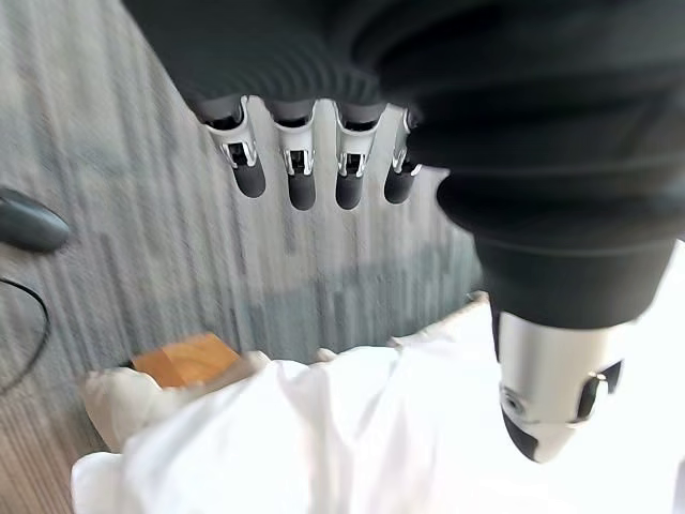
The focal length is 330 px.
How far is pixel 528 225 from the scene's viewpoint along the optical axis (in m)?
0.06

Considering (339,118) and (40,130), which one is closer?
(339,118)

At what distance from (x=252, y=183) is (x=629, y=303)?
15.7 centimetres

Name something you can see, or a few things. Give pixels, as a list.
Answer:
- duvet [320, 439]

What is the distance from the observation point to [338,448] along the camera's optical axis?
29.9 centimetres

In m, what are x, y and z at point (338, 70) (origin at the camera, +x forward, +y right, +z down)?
(0.067, -0.002, -0.041)

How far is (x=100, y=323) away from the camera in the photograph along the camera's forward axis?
540 mm

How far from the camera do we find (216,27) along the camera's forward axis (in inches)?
2.38

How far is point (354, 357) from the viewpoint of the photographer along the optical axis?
379 mm

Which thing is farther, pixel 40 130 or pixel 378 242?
pixel 378 242

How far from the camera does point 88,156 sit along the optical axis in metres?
0.50

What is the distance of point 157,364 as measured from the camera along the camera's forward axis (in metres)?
0.57

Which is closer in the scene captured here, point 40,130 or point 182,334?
point 40,130

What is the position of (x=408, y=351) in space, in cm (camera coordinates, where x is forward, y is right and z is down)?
(40.2, 7.1, 9.2)

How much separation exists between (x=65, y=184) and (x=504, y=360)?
2.063ft

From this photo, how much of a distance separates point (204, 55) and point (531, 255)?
3.01 inches

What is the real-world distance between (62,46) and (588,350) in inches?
26.97

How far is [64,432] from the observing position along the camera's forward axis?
53.3 centimetres
